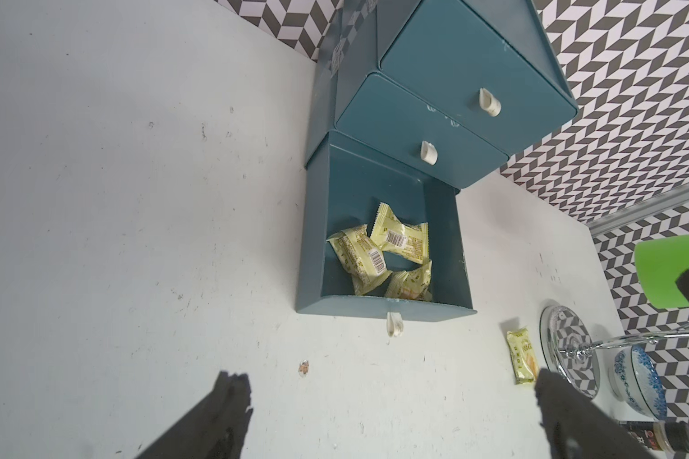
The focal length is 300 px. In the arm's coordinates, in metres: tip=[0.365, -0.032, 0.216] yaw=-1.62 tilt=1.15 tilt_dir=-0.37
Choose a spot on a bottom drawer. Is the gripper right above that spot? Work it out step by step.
Bottom drawer: at (353, 176)
Where the gripper would land: (222, 401)
Offset right in the image ≈ 0.104 m
Offset up in the image ≈ 0.242 m
Image right, in the arm's axes = (cos(yaw), sin(yaw)) = (cos(-1.62), sin(-1.62)) = (-0.049, -0.999)
Image up, in the arm's axes = (-sin(yaw), cos(yaw)) = (0.999, -0.049)
Move = offset right × image right + offset up × image up = 0.104 × (-0.049, -0.999) + 0.242 × (0.999, -0.049) = (0.237, -0.116) m
Target = tip + move = (0.365, -0.032) + (0.237, -0.116) = (0.602, -0.148) m
Distance to move = √(0.237² + (-0.116)²) = 0.264 m
Lined up (within 0.02 m)? 0.264 ≥ 0.02, so no
